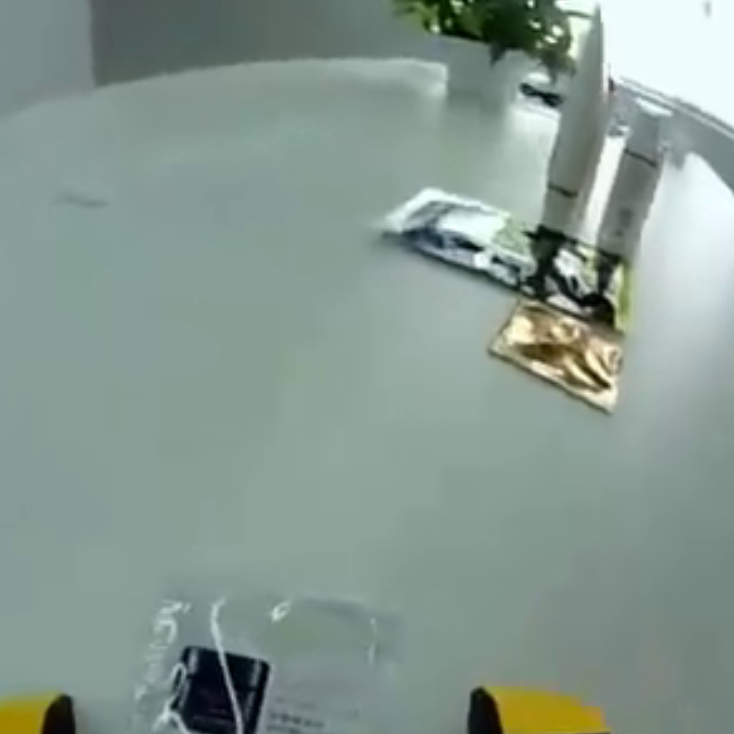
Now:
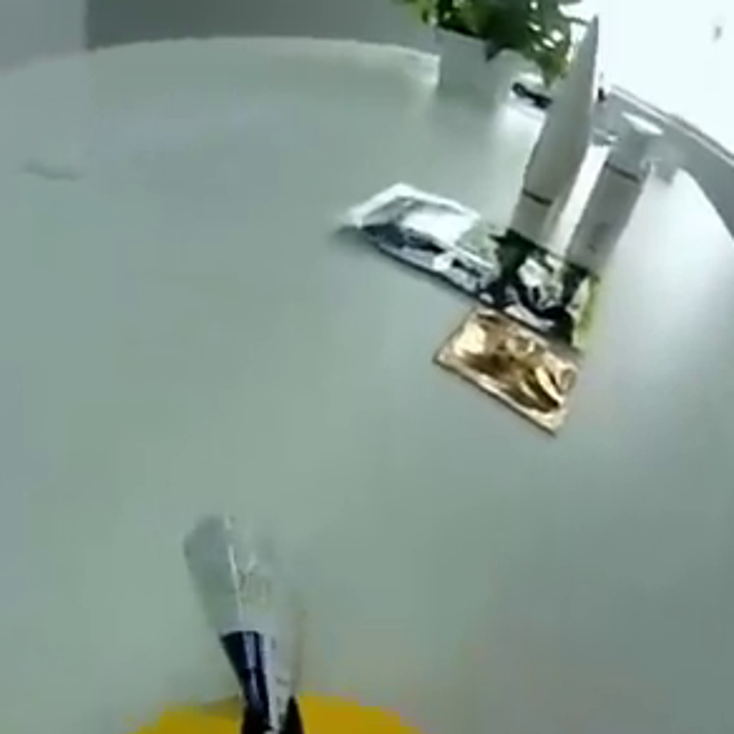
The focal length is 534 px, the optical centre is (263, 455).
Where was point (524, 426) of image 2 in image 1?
[579, 407]
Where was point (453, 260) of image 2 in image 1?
[492, 256]
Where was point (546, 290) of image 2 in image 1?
[583, 278]
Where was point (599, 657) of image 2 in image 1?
[677, 621]
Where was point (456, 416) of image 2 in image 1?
[512, 404]
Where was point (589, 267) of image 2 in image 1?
[620, 254]
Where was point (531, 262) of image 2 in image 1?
[565, 253]
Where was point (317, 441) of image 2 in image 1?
[389, 434]
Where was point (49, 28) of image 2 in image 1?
[57, 69]
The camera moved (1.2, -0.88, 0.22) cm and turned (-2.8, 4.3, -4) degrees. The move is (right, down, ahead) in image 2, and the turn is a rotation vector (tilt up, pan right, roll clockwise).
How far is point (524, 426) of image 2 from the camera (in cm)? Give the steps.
Same point in image 1: (579, 407)
Lens distortion: too large to triangulate
Depth ≈ 20.0 cm
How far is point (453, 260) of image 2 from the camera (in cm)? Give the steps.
Same point in image 1: (492, 256)
Lens distortion: too large to triangulate
Depth ≈ 27.4 cm
